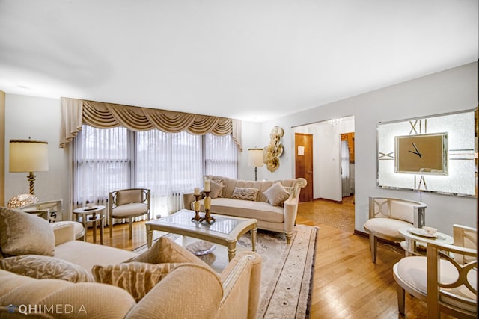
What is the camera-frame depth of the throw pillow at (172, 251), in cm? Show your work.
Edge pixels: (126, 261), (208, 265)
Physical size parallel to the image plane ≈ 33.6 cm
Size in pixels = sqrt((208 - 126)^2 + (265 - 261)^2) = 82 px
Focal length ≈ 190 px
Distance from the camera = focal length * physical size / size in pixels = 190 * 33.6 / 82 = 77.9 cm
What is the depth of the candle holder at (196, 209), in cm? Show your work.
Edge pixels: (198, 194), (196, 221)
Physical size parallel to the image plane ≈ 36.1 cm
Size in pixels = sqrt((198 - 196)^2 + (221 - 194)^2) = 27 px
Distance from the camera = focal length * physical size / size in pixels = 190 * 36.1 / 27 = 254.0 cm
